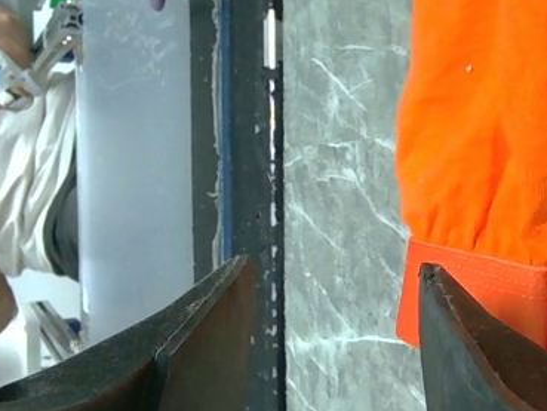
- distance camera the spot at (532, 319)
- Around 0.148 m.
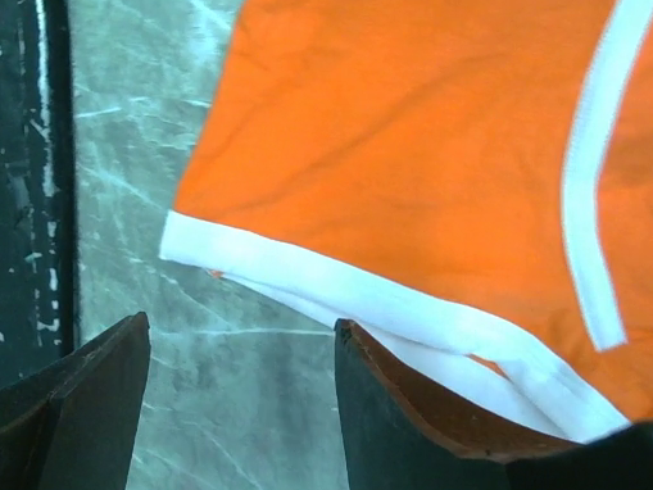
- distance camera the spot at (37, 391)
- Around 0.086 m.
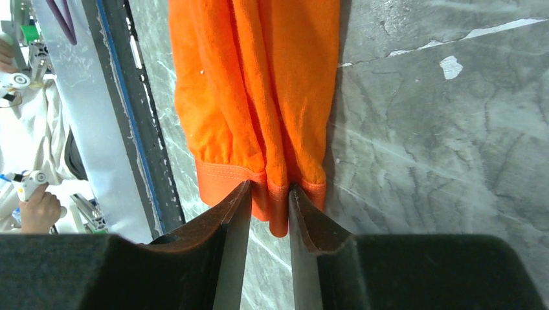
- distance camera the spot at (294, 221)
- Around 0.101 m.
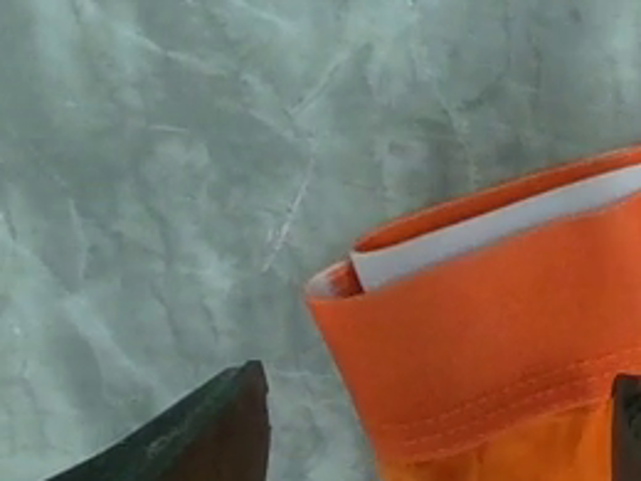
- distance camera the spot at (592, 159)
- Around 0.164 m.
